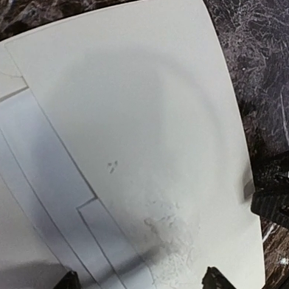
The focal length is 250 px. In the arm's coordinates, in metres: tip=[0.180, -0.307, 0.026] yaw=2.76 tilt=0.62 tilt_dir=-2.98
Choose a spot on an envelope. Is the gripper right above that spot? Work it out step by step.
Envelope: at (128, 117)
Spot straight below the gripper: (126, 267)
Error right in the image ~ 0.003 m
Error up in the image ~ 0.065 m
Image right, in the arm's axes = (cos(yaw), sin(yaw)) = (cos(2.76), sin(2.76)) = (-0.928, 0.372)
Image up, in the arm's axes = (-sin(yaw), cos(yaw)) = (-0.372, -0.928)
Move = error right * image right + error up * image up = 0.003 * (-0.928, 0.372) + 0.065 * (-0.372, -0.928) = (-0.027, -0.059) m
Target = tip + move = (0.180, -0.307) + (-0.027, -0.059) = (0.153, -0.366) m
Length of the move = sqrt((-0.027)**2 + (-0.059)**2) = 0.065 m
Lined up (within 0.02 m)? 0.065 >= 0.02, so no
